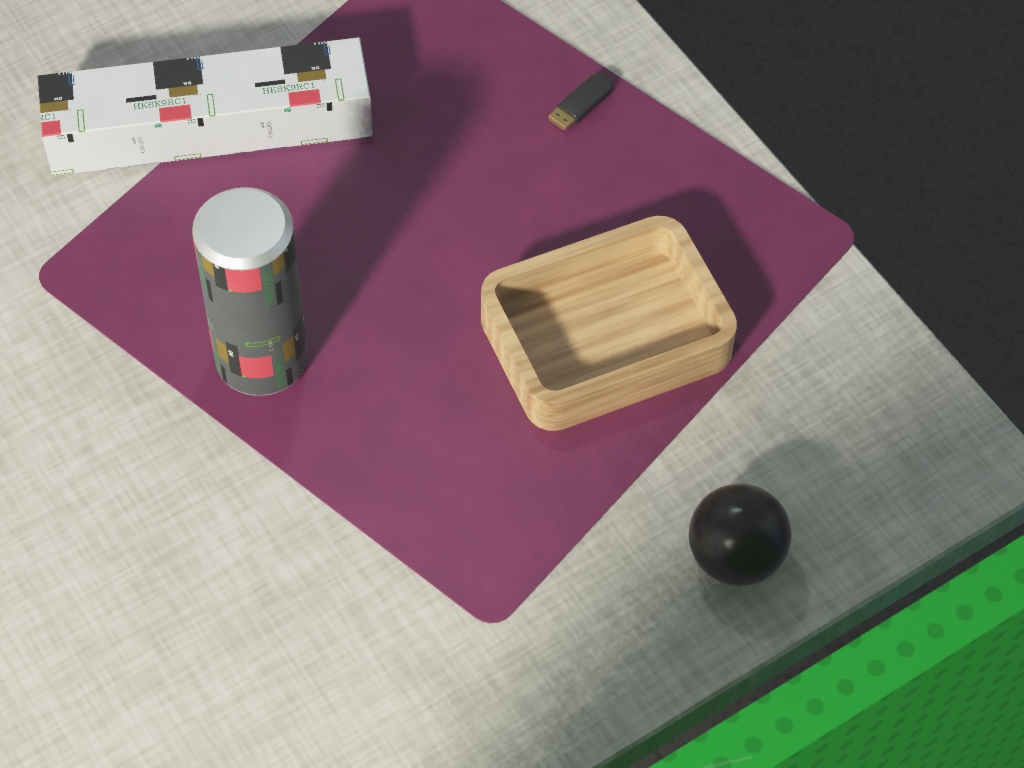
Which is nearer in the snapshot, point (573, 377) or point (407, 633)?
point (407, 633)

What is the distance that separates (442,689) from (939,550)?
28.5cm

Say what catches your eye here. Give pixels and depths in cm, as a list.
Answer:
- can (251,290): 120.6 cm
- plug (582,101): 140.5 cm

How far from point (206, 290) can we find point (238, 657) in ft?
0.646

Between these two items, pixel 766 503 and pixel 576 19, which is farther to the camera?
pixel 576 19

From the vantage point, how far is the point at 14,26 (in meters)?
1.443

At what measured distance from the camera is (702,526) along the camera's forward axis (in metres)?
1.212

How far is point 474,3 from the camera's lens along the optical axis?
57.37 inches

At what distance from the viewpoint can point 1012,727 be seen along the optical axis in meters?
0.828

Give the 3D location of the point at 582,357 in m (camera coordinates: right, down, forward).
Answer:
(0.041, -0.015, 1.314)

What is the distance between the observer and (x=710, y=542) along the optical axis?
3.961ft

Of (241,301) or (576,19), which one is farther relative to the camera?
(576,19)

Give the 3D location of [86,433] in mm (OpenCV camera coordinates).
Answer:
(-240, 28, 1287)

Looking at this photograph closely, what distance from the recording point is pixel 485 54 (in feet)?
4.708

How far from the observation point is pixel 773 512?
3.970ft

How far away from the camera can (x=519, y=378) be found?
1282 millimetres

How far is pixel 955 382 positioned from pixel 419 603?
13.29 inches

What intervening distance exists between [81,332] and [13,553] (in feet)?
0.479
